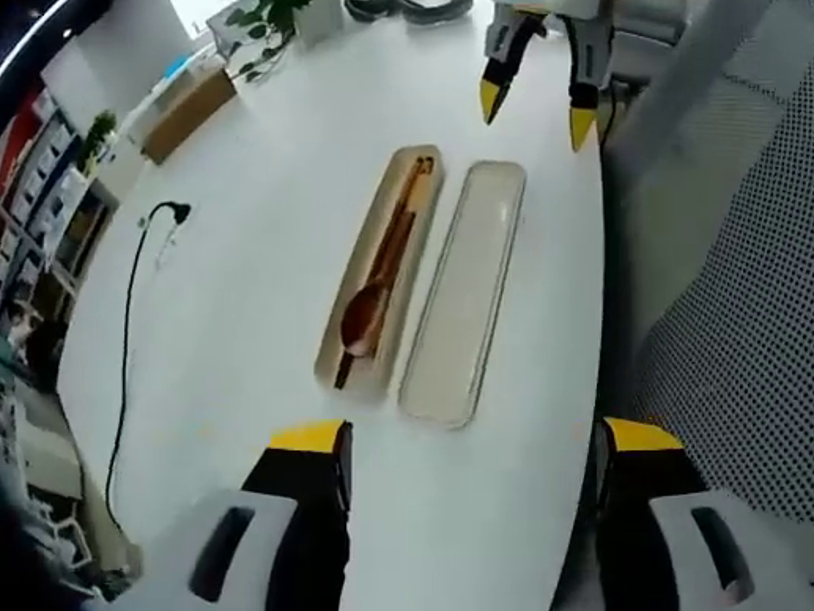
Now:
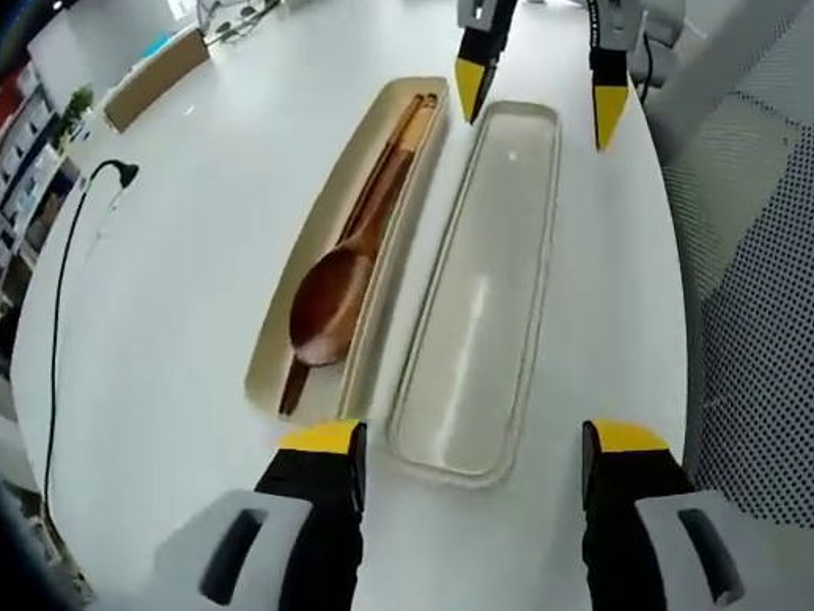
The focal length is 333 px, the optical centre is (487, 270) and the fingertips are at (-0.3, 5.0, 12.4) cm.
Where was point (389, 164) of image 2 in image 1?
[399, 222]
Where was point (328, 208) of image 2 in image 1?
[362, 253]
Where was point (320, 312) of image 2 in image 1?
[359, 325]
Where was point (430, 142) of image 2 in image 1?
[429, 199]
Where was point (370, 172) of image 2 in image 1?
[387, 228]
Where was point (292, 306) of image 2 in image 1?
[341, 321]
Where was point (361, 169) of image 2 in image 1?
[380, 224]
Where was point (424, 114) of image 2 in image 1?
[422, 179]
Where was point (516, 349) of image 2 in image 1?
[477, 344]
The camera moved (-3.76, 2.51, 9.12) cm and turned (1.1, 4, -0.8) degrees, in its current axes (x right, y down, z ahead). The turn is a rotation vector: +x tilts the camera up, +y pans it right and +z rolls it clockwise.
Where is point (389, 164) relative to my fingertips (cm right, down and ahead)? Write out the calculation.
In image 1: (399, 222)
Lens distortion: too large to triangulate
Depth by eye: about 18.9 cm
Right of the camera: about -6.0 cm
Down from the camera: about -6.4 cm
Offset = (right, down, depth) - fingertips = (-6.0, -6.4, 18.9) - (-0.3, 5.0, 12.4) = (-5.7, -11.4, 6.5) cm
Between the fingers? no
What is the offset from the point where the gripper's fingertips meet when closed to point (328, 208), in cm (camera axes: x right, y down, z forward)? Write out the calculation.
In image 1: (362, 253)
Lens distortion: too large to triangulate
Depth by eye: about 16.5 cm
Right of the camera: about -8.7 cm
Down from the camera: about -3.4 cm
Offset = (right, down, depth) - fingertips = (-8.7, -3.4, 16.5) - (-0.3, 5.0, 12.4) = (-8.4, -8.4, 4.1) cm
Between the fingers? no
